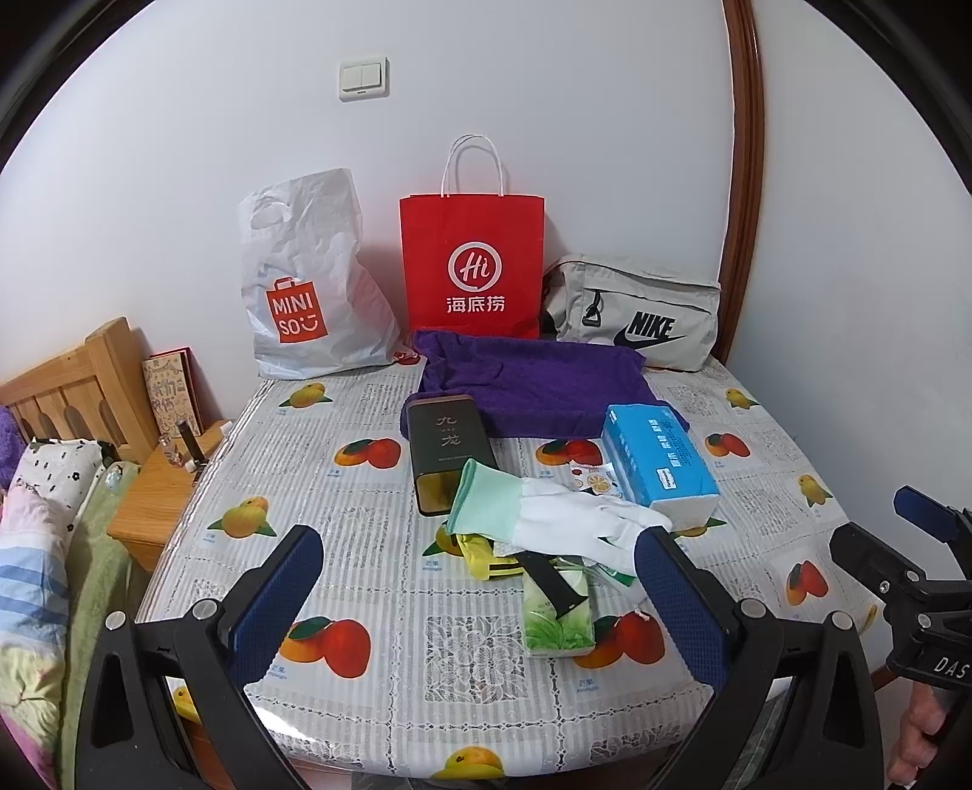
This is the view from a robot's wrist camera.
Drawing a vertical divider line midway between the blue tissue pack and the mint-green cuff, which side of it is the mint-green cuff on, left or right? Answer in JSON.
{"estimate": "left"}

If the blue tissue pack rolls and bumps the mint-green cuff, does the mint-green cuff get pushed left or right as the camera sees it? Answer in JSON.
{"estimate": "left"}

When resizing the outline of the white Miniso bag at [319, 313] to match the mint-green cuff, would a scale factor above 1 be an error? Answer in JSON.
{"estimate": "yes"}

